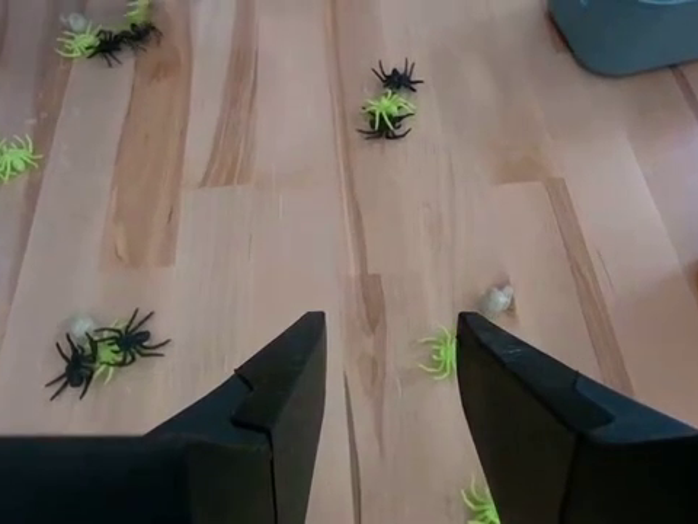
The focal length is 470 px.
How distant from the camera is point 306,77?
0.308 m

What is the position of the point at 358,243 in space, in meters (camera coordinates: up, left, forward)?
(0.010, -0.005, 0.254)

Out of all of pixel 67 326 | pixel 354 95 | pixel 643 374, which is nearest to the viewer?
pixel 643 374

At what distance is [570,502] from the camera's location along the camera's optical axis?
6.3cm

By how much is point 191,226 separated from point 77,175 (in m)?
0.085

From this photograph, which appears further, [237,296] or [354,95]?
[354,95]

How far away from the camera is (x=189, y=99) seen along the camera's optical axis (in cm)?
30.7

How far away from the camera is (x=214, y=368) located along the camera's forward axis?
0.756 feet

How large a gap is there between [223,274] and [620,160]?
231mm

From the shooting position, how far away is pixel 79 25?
0.341 m

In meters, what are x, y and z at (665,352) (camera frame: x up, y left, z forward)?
(-0.043, -0.149, 0.218)

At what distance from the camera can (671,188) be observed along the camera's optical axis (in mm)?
255

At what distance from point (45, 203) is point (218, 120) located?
0.113 meters

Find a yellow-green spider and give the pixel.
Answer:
[447, 354]

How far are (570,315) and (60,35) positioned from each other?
389 mm

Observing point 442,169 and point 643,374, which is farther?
point 442,169

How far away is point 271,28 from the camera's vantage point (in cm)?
33.1

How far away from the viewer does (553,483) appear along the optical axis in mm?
66
